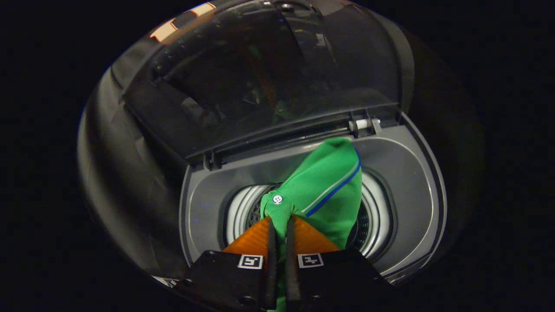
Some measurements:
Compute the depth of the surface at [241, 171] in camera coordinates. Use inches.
7.2 in
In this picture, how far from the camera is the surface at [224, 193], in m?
0.213 m
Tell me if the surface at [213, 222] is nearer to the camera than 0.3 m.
Yes
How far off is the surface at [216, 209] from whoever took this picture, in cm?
19.6 cm
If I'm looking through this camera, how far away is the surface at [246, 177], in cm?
19.8 cm
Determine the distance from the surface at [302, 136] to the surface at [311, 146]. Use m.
0.022 m
